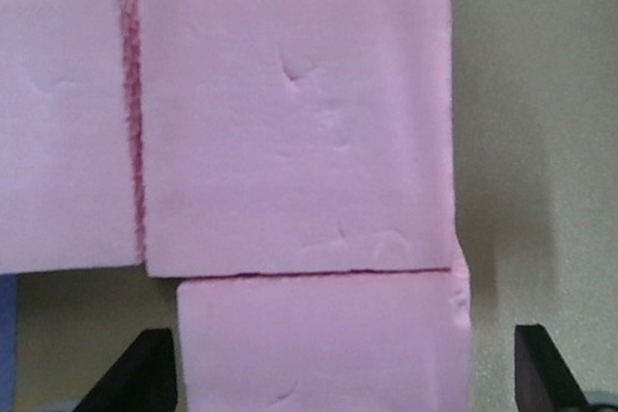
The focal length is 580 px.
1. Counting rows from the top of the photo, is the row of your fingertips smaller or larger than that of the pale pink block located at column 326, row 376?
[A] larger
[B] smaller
B
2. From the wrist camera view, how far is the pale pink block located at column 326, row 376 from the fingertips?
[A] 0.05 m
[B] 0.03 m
A
